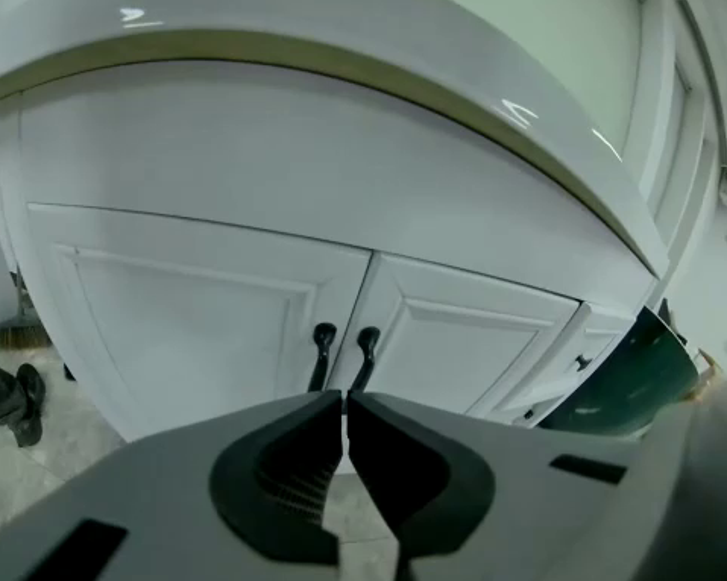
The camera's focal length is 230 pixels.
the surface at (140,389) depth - 18.9 centimeters
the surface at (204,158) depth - 9.5 centimeters
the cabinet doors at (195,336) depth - 16.1 centimeters
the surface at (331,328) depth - 17.7 centimeters
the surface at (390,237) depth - 14.5 centimeters
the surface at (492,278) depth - 18.3 centimeters
